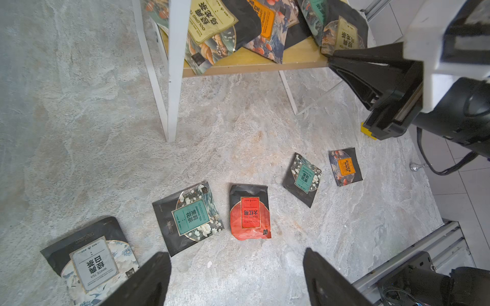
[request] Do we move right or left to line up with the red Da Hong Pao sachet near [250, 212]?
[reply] Right, as far as I can tell.
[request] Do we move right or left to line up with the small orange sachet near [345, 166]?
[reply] Right, as far as I can tell.
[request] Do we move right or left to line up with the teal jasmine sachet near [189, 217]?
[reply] Left, as far as I can tell.
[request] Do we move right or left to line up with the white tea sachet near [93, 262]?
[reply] Left, as far as I can tell.
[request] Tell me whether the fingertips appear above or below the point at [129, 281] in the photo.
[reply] In the photo, the fingertips are above the point at [129, 281].
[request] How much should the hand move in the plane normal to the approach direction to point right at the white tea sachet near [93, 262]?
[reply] The in-plane displacement from the gripper axis to the white tea sachet near [93, 262] amounts to 18 cm left and 12 cm down.
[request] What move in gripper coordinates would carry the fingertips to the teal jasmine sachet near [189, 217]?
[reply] It's 7 cm left, 10 cm down and 14 cm forward.
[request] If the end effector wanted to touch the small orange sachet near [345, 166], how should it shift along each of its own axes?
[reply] The fingertips will meet the small orange sachet near [345, 166] after a gripper-frame move of 26 cm right, 11 cm down and 30 cm forward.
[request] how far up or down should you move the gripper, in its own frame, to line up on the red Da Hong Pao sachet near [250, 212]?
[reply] Move the gripper 12 cm down.
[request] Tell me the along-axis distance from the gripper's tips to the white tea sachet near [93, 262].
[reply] Approximately 8 cm.
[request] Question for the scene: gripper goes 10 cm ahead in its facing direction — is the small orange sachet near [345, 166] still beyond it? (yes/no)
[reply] Yes
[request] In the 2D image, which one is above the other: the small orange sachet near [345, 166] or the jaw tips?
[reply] The small orange sachet near [345, 166] appears above the jaw tips in the 2D image.
